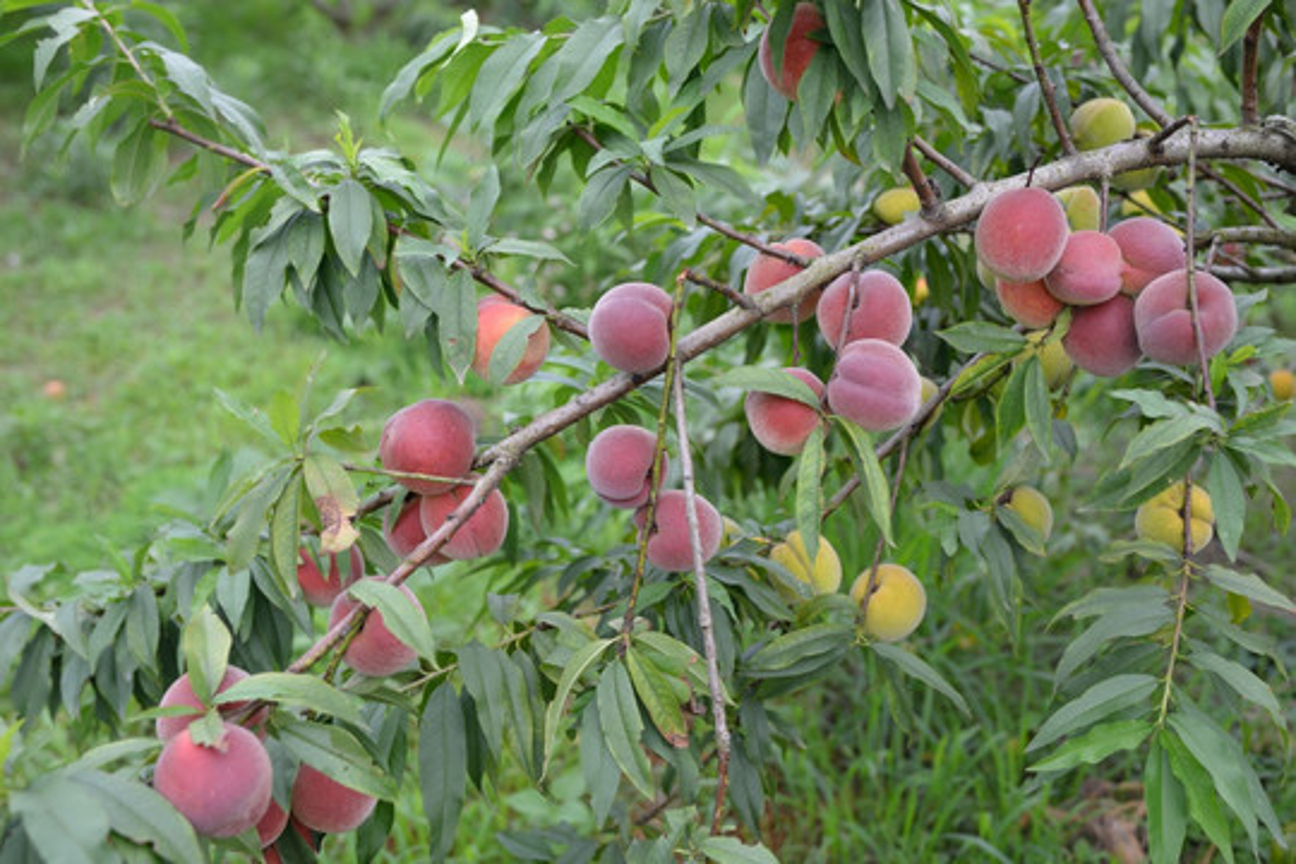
Between the green leaf at pixel (296, 694) and the cluster of peaches at pixel (1102, 284), the one that comes first in depth is the green leaf.
The longest visible dimension of the cluster of peaches at pixel (1102, 284) is 7.8 inches.
Based on the photo, the length of the thin twig at pixel (704, 603) is estimated at 10.7 inches.
